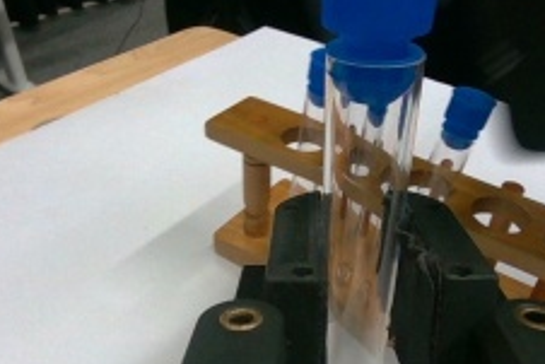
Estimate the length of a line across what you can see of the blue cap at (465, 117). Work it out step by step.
Actual size ~ 1.5 cm
Edges: (447, 109), (484, 127)
Apparent size = sqrt((484 - 447)**2 + (127 - 109)**2) = 41 px
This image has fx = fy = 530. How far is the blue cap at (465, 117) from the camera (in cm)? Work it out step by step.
Depth = focal length * actual size / apparent size = 530 * 1.5 / 41 = 19.4 cm
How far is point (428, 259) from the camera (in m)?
0.08
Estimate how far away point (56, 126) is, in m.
0.39
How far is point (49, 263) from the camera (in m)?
0.29
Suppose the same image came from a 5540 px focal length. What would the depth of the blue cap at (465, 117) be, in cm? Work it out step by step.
Depth = focal length * actual size / apparent size = 5540 * 1.5 / 41 = 202.7 cm
